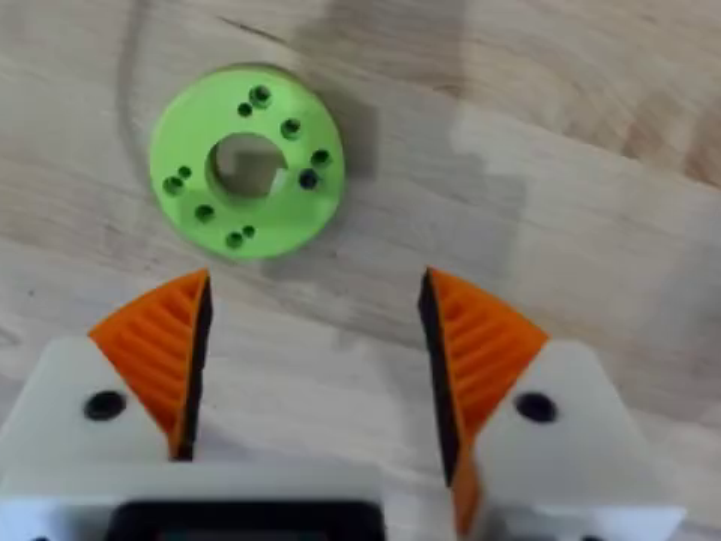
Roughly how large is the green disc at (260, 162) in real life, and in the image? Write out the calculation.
Physical span ≈ 8.6 cm
Opposite edges: (150, 162), (343, 162)
Span in pixels = 343 - 150 = 193 px
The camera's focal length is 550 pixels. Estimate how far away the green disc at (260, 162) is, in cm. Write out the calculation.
Distance = focal length * physical span / span in pixels = 550 * 8.6 / 193 = 24.5 cm
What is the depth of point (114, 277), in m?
0.30
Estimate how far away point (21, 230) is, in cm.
28.3
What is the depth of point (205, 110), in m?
0.24
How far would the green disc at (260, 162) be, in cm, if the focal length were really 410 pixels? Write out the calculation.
Distance = focal length * physical span / span in pixels = 410 * 8.6 / 193 = 18.3 cm
